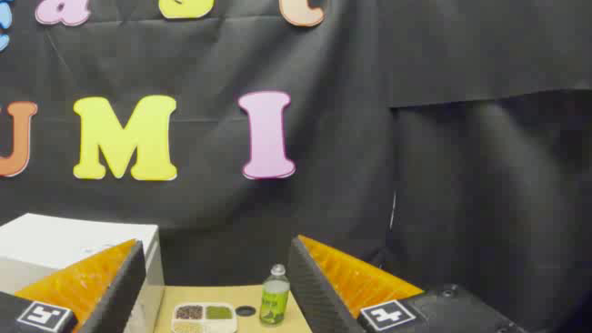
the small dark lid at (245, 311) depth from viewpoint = 0.670m
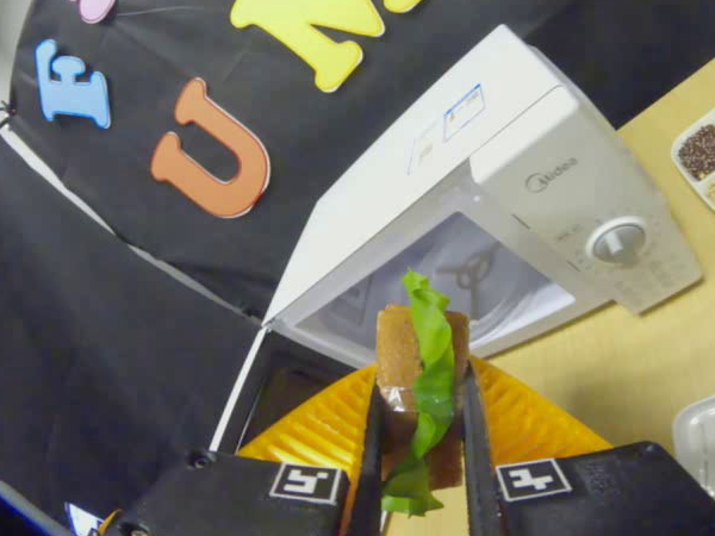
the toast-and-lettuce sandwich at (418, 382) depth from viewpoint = 0.114m
